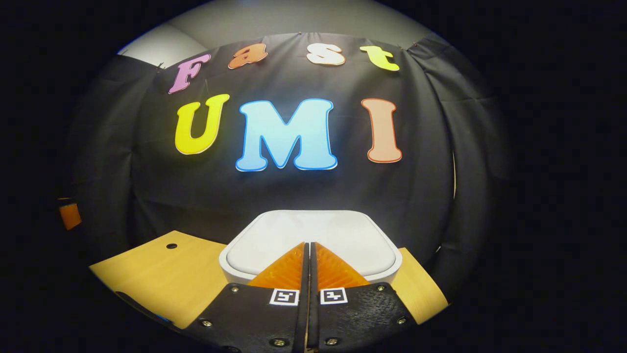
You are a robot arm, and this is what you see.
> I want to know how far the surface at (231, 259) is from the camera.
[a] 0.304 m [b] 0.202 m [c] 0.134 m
c
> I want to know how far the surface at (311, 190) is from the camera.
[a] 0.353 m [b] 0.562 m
b
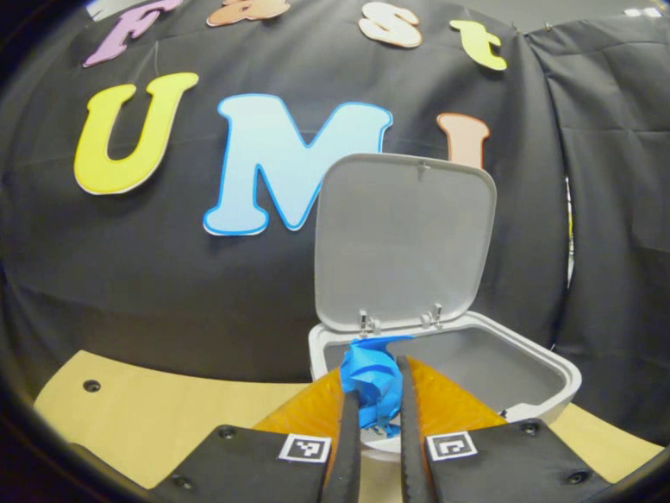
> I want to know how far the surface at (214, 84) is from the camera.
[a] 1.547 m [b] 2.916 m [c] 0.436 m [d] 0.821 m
c
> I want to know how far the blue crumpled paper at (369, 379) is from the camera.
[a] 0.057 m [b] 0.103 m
b
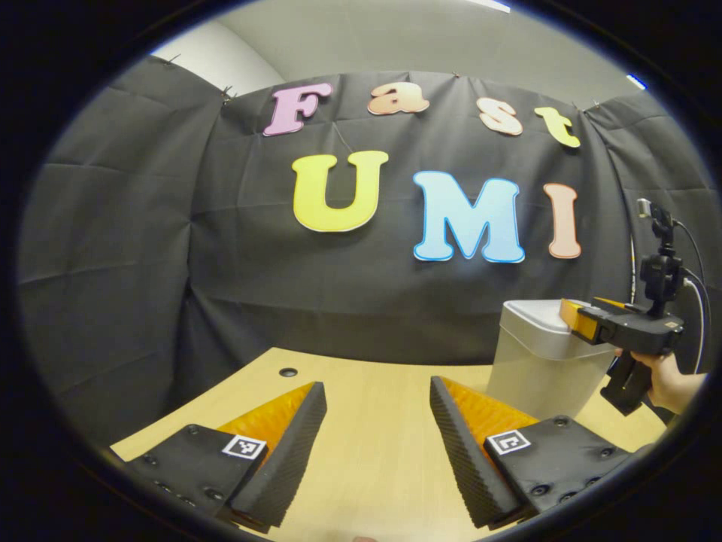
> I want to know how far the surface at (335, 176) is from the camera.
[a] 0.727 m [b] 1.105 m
a
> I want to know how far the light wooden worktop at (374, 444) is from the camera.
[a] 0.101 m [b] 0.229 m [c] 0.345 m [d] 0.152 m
c
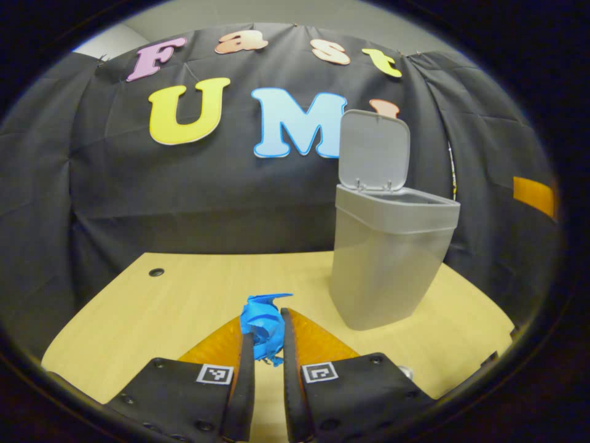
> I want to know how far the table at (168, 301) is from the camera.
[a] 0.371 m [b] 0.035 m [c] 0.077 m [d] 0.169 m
a
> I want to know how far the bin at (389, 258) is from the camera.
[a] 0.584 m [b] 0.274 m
b
